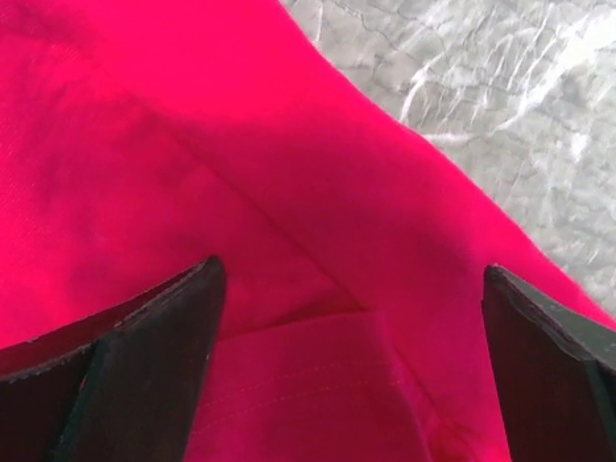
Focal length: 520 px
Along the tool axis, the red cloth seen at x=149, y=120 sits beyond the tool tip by 2.9 cm.
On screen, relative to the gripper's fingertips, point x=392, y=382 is lower.
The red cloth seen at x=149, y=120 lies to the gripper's left.
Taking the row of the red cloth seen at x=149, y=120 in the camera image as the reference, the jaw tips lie below it.
